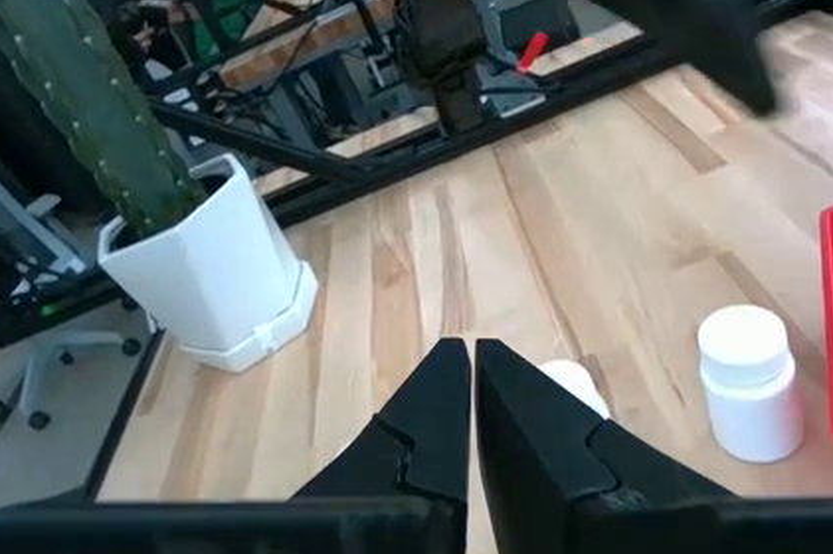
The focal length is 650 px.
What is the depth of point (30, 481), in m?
2.094
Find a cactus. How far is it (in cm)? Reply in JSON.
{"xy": [44, 28], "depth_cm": 41.4}
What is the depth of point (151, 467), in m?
0.493
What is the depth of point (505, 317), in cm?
46.5
